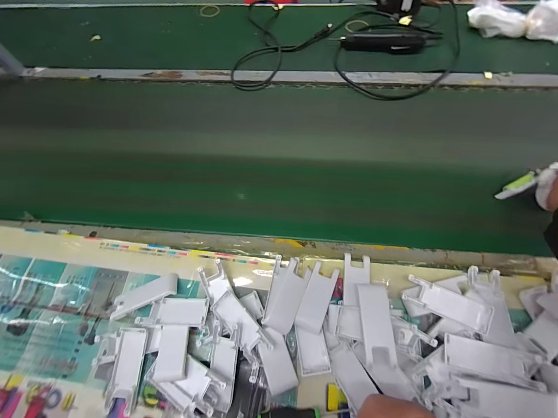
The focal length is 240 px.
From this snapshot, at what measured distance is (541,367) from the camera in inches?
12.24

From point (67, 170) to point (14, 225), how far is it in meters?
0.694

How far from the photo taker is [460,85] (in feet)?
1.882

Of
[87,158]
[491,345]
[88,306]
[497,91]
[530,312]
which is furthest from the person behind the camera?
[87,158]

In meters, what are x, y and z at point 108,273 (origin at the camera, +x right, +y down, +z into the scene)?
(-0.289, 0.109, 0.414)

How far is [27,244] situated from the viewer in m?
0.443

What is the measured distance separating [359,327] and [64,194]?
1270 mm

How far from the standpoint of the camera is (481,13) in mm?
615

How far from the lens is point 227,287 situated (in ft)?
1.262

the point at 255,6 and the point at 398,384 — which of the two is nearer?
the point at 398,384

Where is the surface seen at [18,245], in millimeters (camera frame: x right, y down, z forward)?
(-473, 67, 444)

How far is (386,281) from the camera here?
381 millimetres

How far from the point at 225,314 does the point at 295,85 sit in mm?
538

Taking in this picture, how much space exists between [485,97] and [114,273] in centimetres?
86.9

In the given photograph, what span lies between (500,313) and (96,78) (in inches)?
39.90

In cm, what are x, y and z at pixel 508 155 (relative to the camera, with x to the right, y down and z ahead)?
(51.7, -12.1, 55.1)

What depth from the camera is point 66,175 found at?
1017 mm

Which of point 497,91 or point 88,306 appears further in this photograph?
point 497,91

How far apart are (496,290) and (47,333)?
0.686m

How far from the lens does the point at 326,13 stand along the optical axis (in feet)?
2.458

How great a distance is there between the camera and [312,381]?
1.109 feet

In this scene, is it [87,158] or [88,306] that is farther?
[87,158]

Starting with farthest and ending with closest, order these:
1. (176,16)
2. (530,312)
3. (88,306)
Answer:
(176,16) > (88,306) > (530,312)
